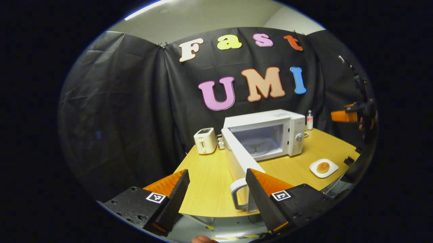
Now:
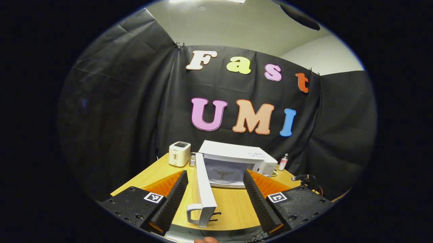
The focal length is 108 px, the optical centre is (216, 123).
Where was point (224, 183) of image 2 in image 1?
[259, 155]
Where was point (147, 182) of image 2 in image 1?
hidden
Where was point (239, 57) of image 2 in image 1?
[225, 36]
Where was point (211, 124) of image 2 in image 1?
[225, 101]
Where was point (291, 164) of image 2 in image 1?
[317, 122]
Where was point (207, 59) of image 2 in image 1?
[196, 47]
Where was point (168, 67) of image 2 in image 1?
[162, 66]
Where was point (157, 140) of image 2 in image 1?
[180, 135]
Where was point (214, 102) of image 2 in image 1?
[221, 81]
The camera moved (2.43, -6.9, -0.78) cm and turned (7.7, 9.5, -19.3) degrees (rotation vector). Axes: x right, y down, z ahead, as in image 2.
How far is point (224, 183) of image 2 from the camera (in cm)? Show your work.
Same point in image 1: (259, 155)
Lens distortion: too large to triangulate
Estimated depth ≈ 52.2 cm
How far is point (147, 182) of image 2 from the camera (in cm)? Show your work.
Same point in image 1: hidden, so can't triangulate
Estimated depth ≈ 40.2 cm
